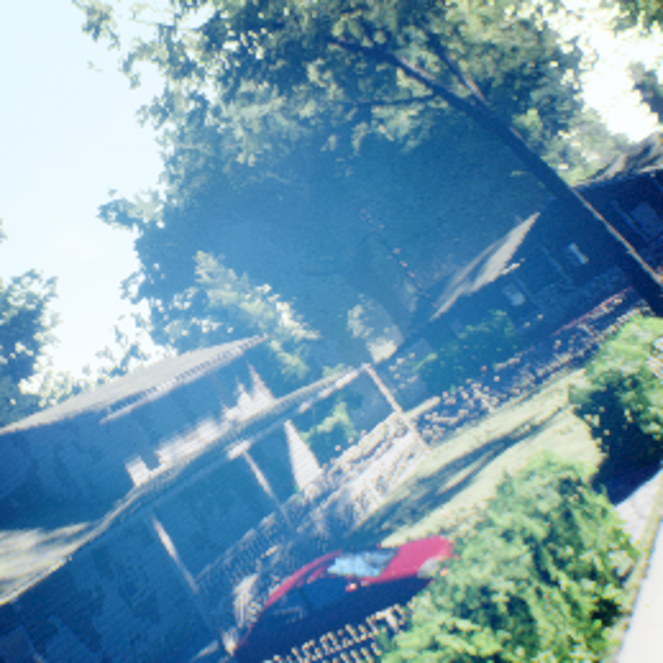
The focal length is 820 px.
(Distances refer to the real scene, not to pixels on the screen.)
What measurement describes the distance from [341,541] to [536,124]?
204ft

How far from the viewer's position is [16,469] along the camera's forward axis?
3289 cm

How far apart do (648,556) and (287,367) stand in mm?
50470

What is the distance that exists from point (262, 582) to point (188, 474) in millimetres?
4646

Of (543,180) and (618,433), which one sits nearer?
(618,433)

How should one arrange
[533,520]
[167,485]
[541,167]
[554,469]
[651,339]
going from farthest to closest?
[541,167] > [167,485] > [651,339] > [554,469] > [533,520]

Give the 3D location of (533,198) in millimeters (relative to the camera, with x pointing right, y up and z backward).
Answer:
(17762, 12592, -80597)

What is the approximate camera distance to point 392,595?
15535 mm

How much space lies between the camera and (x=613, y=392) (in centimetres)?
1659

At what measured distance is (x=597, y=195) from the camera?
54531 mm

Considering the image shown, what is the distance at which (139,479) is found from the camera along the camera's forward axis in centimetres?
3017

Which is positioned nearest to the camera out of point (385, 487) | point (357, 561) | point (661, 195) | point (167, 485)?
point (357, 561)

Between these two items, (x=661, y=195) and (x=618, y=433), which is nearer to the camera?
(x=618, y=433)

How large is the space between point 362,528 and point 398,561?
1292cm

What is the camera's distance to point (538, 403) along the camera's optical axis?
102 feet

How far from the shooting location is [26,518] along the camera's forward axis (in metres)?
30.8

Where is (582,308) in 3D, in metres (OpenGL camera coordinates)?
(14.75, 1.70, -55.35)

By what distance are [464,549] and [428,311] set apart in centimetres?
5650

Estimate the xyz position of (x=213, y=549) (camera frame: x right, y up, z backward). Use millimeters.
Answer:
(-4607, -8037, -31222)

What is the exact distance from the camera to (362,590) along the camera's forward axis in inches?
621

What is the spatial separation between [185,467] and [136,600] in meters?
4.66

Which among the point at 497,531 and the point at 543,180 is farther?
the point at 543,180

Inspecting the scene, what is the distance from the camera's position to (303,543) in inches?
1077
